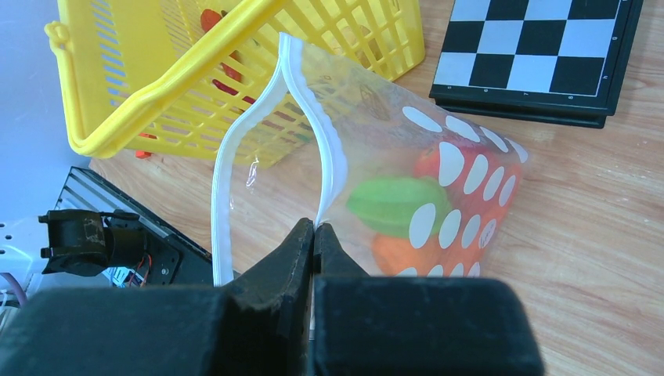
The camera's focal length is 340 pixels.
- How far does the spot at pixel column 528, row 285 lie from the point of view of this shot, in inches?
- Roughly 12.5 in
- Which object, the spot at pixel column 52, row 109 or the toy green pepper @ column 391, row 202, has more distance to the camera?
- The spot at pixel column 52, row 109
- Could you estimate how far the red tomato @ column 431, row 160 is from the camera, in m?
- Roughly 0.201 m
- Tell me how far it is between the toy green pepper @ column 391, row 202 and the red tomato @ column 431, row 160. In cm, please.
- Roughly 4.4 cm
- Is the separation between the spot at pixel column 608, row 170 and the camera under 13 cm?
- No
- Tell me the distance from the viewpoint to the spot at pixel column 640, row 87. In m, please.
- Roughly 0.305 m
